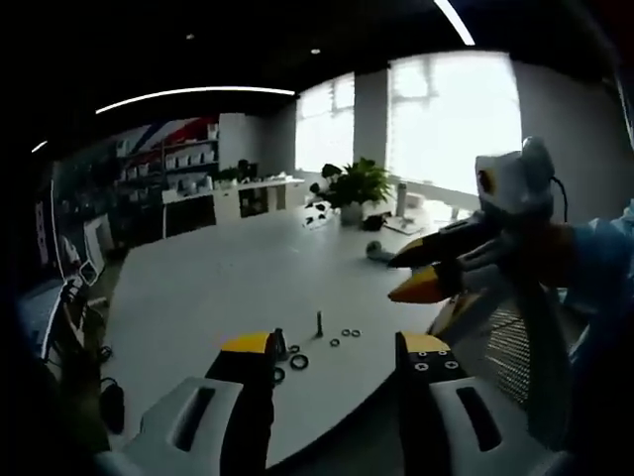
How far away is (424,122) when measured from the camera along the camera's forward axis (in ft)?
7.237

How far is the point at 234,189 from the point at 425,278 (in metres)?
2.987

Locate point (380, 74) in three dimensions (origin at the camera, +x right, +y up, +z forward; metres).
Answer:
(0.778, 2.538, 2.389)

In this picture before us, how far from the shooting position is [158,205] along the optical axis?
354.1 centimetres

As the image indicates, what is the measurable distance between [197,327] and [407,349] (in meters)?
0.487

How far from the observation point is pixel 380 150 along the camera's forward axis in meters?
2.785

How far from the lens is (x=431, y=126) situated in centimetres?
215.3

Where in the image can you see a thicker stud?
(278, 342)

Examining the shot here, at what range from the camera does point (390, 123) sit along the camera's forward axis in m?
2.573

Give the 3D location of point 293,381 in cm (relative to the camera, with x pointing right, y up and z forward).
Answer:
(-6.3, -24.3, 30.2)

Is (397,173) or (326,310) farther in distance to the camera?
(397,173)

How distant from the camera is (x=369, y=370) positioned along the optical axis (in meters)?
0.327

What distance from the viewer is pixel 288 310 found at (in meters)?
0.481

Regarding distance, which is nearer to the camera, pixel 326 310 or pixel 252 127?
pixel 326 310

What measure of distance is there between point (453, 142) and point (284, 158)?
11.746 ft

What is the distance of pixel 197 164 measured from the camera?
401.9 centimetres

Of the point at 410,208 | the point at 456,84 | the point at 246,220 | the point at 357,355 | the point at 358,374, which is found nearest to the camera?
the point at 358,374

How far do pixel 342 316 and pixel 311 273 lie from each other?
8.50 inches

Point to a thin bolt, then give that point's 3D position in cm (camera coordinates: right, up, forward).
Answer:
[319,322], at (-2.1, -16.5, 40.2)
